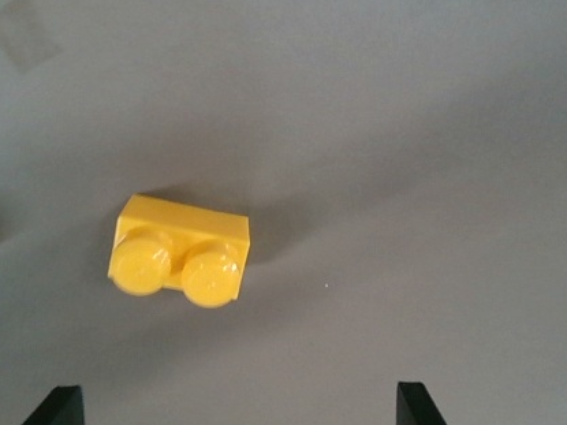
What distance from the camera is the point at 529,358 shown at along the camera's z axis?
1.089 feet

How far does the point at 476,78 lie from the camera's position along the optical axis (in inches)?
10.89

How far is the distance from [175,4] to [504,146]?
0.189 meters

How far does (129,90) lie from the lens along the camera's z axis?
0.852ft

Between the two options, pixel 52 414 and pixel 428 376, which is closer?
pixel 52 414

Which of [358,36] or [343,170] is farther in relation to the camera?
[343,170]

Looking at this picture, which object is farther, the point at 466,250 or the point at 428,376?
the point at 428,376

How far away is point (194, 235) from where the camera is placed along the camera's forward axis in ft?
0.825

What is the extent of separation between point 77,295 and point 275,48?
0.556ft

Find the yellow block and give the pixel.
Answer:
[179, 253]

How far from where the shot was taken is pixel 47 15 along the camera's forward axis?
0.245 m

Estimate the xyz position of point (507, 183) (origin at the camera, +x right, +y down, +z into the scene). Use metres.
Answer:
(0.125, -0.016, 0.296)

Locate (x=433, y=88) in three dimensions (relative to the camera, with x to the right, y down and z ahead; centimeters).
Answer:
(7.9, -6.5, 27.6)

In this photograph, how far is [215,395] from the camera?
1.035 feet

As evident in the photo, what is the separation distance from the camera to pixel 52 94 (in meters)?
0.256

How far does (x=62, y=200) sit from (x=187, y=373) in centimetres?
12.2

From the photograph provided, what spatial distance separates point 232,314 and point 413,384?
16.8 centimetres

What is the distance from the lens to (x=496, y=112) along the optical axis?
0.283 metres
